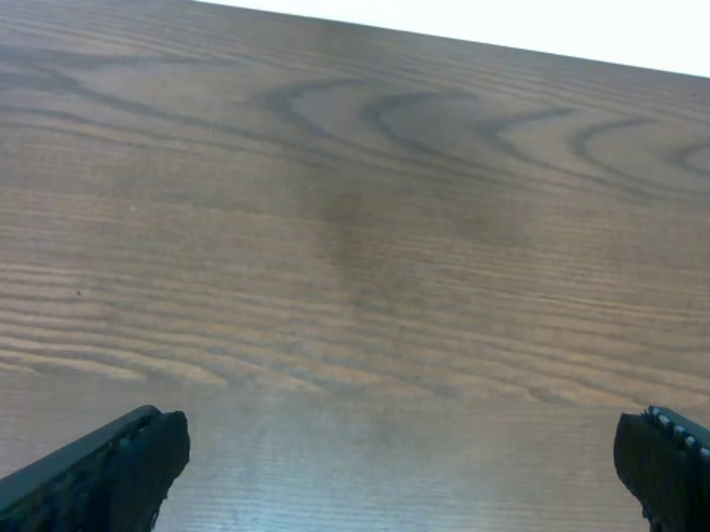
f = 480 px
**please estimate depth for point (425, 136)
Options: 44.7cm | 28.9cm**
44.7cm

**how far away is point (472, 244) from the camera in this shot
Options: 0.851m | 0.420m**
0.420m

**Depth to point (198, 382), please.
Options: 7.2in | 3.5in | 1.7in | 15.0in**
15.0in

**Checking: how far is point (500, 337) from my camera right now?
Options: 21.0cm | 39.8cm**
39.8cm

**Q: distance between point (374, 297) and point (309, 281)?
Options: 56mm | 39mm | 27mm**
56mm

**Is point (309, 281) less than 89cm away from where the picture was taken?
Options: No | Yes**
Yes

